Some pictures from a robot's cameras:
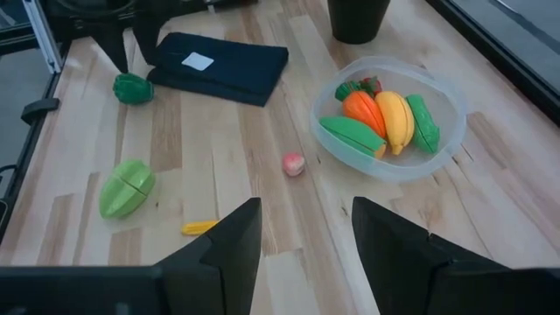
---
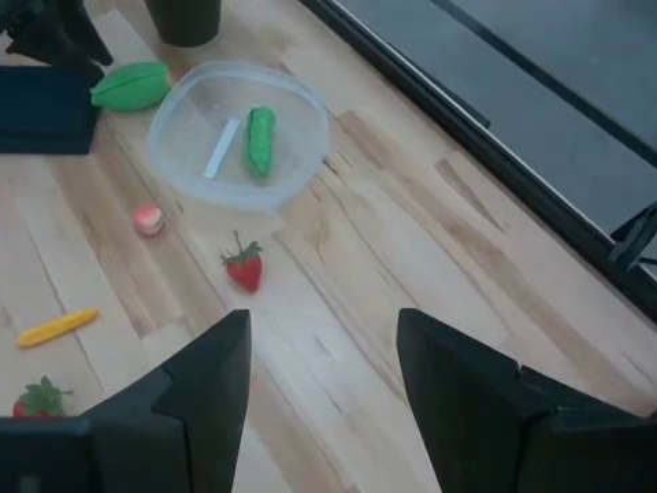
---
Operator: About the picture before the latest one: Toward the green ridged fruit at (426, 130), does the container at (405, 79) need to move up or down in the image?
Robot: down
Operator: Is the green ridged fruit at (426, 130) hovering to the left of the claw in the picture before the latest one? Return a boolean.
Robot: false
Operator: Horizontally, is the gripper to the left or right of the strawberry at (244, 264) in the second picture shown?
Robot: right
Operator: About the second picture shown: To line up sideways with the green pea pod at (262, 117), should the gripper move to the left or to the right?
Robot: left
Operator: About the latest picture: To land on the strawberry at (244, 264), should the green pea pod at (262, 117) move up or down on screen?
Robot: down
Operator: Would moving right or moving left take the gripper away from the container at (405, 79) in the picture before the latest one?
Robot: left
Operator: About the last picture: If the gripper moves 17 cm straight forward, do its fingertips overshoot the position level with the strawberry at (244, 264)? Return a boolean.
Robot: false
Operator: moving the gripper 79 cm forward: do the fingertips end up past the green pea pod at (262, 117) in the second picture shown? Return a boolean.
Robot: true
